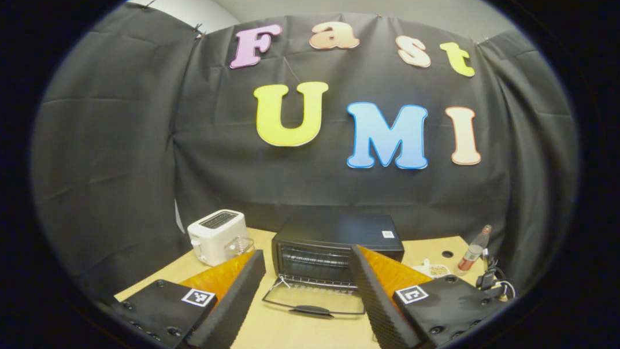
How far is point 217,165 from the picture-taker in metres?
0.84

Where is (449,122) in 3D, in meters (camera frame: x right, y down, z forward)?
(0.646, -0.260, 0.641)

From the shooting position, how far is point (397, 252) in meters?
0.38

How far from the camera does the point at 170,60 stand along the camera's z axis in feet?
2.14

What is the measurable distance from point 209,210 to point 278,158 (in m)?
0.53

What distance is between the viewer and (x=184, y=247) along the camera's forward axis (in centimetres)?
87.9

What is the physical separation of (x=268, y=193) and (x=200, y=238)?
0.41 meters

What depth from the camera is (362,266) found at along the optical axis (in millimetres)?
112

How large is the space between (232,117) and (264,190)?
0.43m

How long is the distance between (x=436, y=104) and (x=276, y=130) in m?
0.76

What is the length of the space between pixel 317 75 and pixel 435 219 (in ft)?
3.05

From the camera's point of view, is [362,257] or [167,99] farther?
[167,99]

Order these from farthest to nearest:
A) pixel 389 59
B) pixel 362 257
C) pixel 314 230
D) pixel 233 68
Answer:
pixel 233 68
pixel 389 59
pixel 314 230
pixel 362 257

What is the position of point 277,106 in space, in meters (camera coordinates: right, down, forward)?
(-0.144, -0.344, 0.758)

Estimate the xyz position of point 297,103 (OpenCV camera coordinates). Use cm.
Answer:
(-5.4, -35.7, 75.8)

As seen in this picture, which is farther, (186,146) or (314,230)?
(186,146)

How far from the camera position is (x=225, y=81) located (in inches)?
30.91

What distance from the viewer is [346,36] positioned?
0.65m

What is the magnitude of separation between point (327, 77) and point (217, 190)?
2.699 ft

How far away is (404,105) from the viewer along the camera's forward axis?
0.68 metres

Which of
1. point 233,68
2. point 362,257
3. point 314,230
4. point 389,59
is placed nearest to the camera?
point 362,257

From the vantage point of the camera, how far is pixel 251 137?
2.605 ft

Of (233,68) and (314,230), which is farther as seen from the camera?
(233,68)
